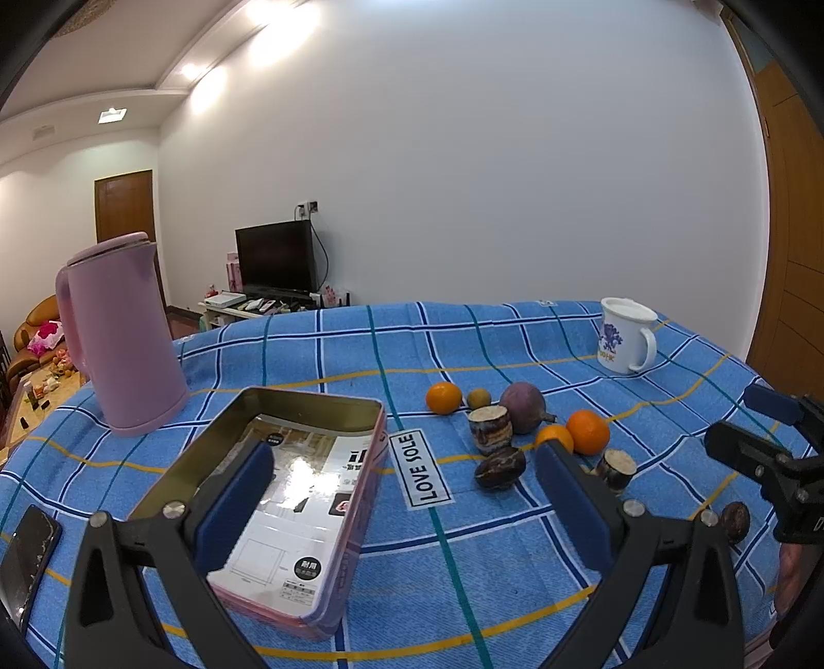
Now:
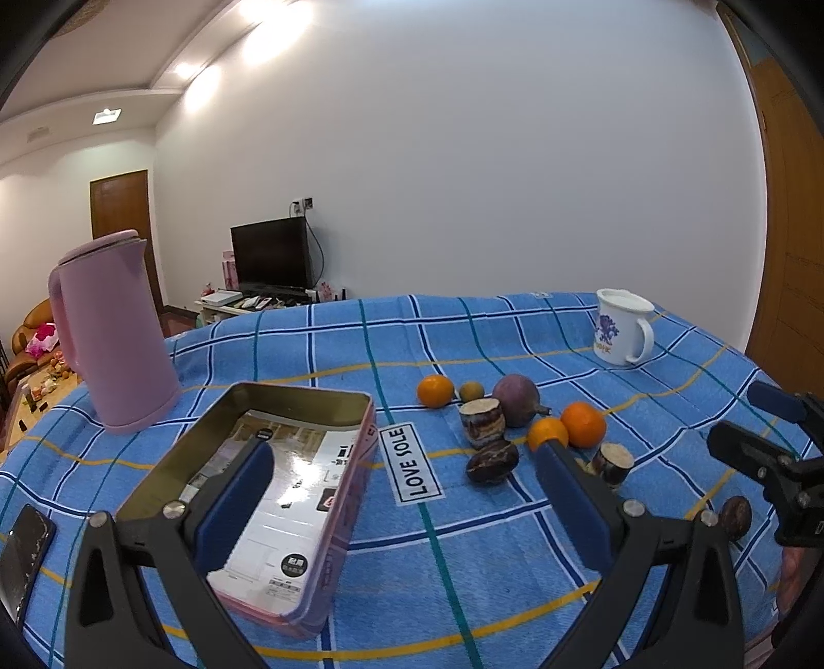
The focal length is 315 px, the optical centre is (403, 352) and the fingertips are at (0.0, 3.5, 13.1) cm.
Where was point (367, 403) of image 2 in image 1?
[379, 409]
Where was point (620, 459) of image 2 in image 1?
[623, 466]
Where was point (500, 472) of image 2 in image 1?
[508, 478]
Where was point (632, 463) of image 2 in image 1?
[635, 470]
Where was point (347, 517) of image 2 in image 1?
[360, 522]
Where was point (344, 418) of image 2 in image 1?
[354, 423]
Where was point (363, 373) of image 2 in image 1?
[371, 380]
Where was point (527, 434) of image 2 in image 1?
[534, 441]
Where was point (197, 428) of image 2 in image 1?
[208, 432]
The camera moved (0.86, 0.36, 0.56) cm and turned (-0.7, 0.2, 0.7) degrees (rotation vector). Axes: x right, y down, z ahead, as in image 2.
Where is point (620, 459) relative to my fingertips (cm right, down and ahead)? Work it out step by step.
Match in image 1: (623, 466)
Lens distortion: too large to triangulate
Depth by eye ≈ 19.4 cm
Right of the camera ≈ 17.0 cm
Down from the camera ≈ 8.4 cm
From the fingertips = (right, down, depth) - fingertips = (17.0, 8.4, 19.4) - (0.0, 3.5, 13.1) = (17.0, 4.9, 6.3) cm
Between the fingers? no
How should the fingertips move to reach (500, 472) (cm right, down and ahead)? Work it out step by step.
Match in image 1: (508, 478)
Lens distortion: too large to triangulate
Depth by eye ≈ 21.4 cm
Right of the camera ≈ 7.2 cm
Down from the camera ≈ 8.9 cm
From the fingertips = (right, down, depth) - fingertips = (7.2, 8.9, 21.4) - (0.0, 3.5, 13.1) = (7.2, 5.4, 8.3) cm
Between the fingers? no
